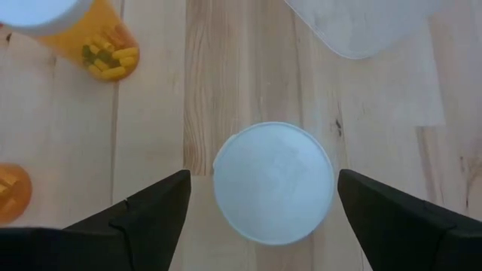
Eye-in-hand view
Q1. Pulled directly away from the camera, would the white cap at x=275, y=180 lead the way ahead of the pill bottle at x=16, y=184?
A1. no

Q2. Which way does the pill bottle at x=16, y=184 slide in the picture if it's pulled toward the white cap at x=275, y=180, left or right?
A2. right

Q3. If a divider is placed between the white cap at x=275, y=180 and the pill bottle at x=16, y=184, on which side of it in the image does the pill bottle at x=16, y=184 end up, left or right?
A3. left

